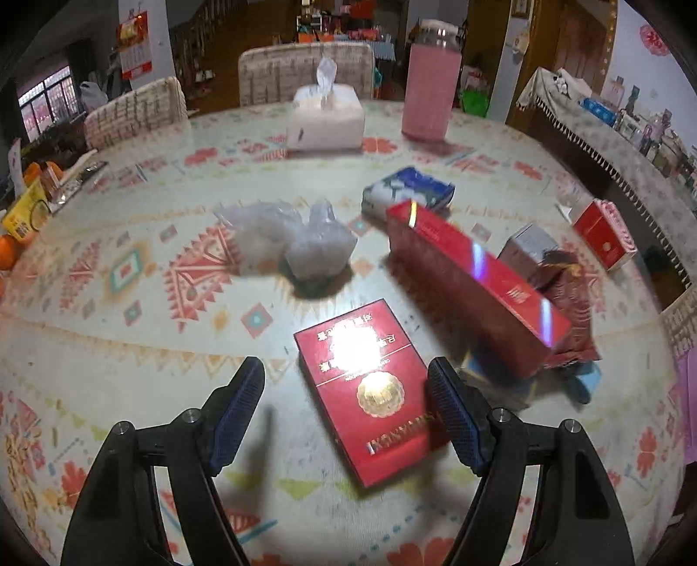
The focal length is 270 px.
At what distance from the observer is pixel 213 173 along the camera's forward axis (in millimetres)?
274

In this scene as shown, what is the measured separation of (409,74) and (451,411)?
15.12 inches

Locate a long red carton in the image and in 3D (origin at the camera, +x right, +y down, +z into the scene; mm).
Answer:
(475, 288), at (66, -1, 127)

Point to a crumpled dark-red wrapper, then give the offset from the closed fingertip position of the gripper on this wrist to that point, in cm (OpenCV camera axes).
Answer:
(571,305), offset (13.4, -2.5, -1.2)

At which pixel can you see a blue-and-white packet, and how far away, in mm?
(410, 192), 206 mm

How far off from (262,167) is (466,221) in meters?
0.231

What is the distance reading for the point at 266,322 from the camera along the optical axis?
168 millimetres

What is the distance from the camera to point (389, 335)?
5.41 inches

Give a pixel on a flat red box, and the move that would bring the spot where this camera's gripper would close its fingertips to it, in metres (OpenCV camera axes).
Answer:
[370,388], offset (0.012, 0.012, -0.009)

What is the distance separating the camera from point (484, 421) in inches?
2.79

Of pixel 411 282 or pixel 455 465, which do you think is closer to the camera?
pixel 455 465

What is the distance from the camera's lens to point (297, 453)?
0.123 m

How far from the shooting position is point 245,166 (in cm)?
28.0

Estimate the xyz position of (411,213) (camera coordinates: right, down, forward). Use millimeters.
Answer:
(42, -49, 166)

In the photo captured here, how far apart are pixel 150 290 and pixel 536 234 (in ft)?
1.055

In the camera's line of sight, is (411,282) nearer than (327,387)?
No

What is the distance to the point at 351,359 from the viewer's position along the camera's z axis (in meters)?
0.130

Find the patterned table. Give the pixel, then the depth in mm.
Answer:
[131, 331], 156 mm

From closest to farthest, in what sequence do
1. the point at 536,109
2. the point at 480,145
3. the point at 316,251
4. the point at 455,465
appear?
the point at 455,465
the point at 316,251
the point at 480,145
the point at 536,109

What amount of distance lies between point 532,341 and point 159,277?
0.855 ft

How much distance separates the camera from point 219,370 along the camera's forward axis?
0.147m

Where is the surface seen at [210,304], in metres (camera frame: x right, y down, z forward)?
(-0.098, 0.010, 0.174)
